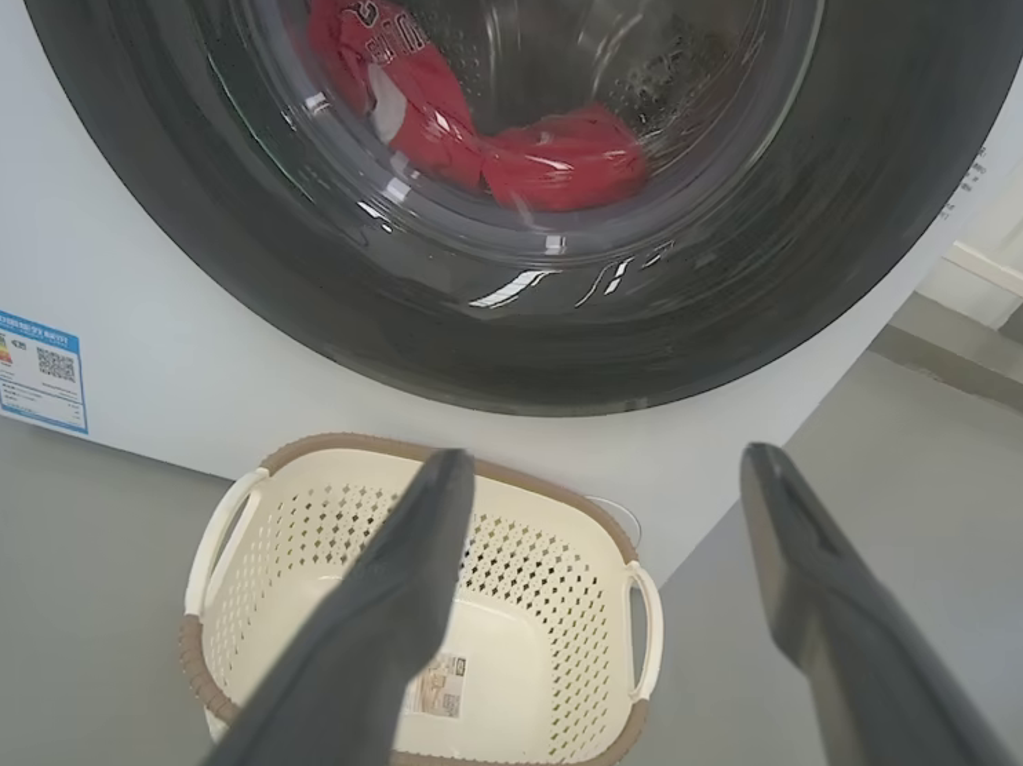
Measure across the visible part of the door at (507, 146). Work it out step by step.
Real size ≈ 44.5 cm
Edge pixels: (95, 146), (982, 146)
Size in pixels = 982 - 95 = 887 px
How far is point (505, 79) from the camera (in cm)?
45.1
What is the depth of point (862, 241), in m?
0.362
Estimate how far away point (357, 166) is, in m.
0.405
